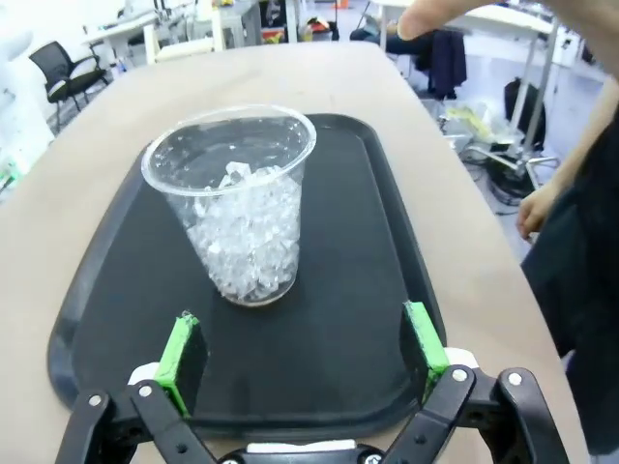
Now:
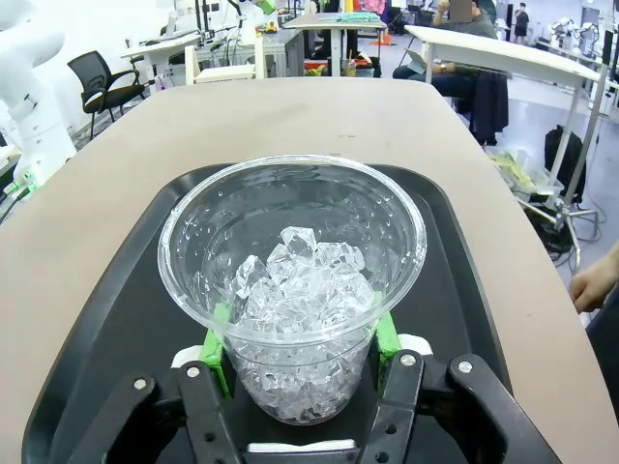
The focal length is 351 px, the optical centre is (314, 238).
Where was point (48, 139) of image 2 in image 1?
[28, 128]
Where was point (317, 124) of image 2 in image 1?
[272, 87]
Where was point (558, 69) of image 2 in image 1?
[510, 24]
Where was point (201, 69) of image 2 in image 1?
[161, 47]
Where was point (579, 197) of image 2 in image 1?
[541, 145]
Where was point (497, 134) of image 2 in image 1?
[456, 89]
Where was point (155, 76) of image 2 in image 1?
[116, 59]
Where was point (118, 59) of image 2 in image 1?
[78, 46]
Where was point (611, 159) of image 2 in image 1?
[574, 109]
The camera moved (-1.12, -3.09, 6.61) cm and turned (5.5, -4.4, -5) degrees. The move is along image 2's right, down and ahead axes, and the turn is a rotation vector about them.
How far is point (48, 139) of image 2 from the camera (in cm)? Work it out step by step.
In image 1: (28, 128)
Lens distortion: too large to triangulate
Depth by eye ~ 54.1 cm
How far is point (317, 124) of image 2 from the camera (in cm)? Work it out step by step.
In image 1: (272, 87)
Lens distortion: too large to triangulate
Depth by eye ~ 46.9 cm
